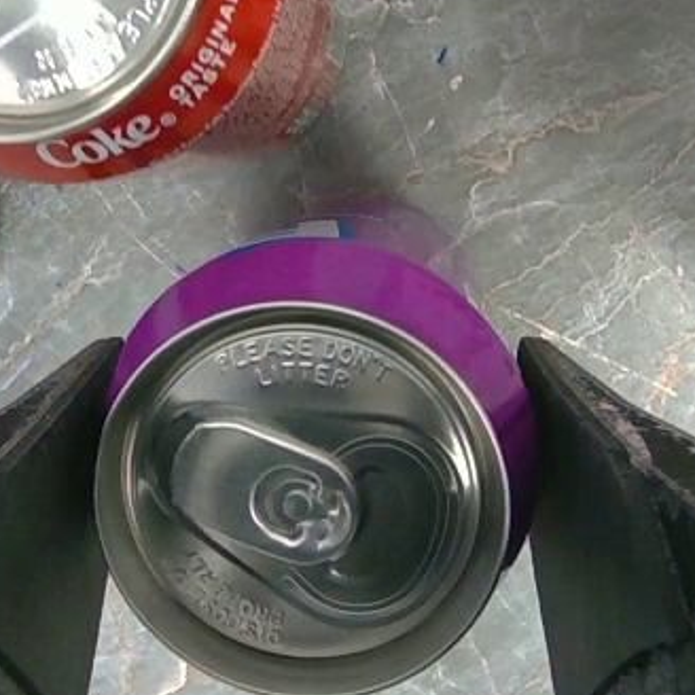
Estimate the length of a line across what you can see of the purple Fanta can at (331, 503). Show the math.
Actual span: about 5.8 cm
Edge pixels: (212, 264), (414, 670)
Span in the image = sqrt((414 - 212)^2 + (670 - 264)^2) = 453 px
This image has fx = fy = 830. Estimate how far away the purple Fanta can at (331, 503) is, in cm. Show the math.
Distance from the camera = focal length * actual span / span in the image = 830 * 5.8 / 453 = 10.6 cm
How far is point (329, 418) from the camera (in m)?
0.103
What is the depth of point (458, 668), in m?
0.223
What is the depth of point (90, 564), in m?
0.072
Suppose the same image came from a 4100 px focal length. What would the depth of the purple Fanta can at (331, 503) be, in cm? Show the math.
Distance from the camera = focal length * actual span / span in the image = 4100 * 5.8 / 453 = 52.5 cm
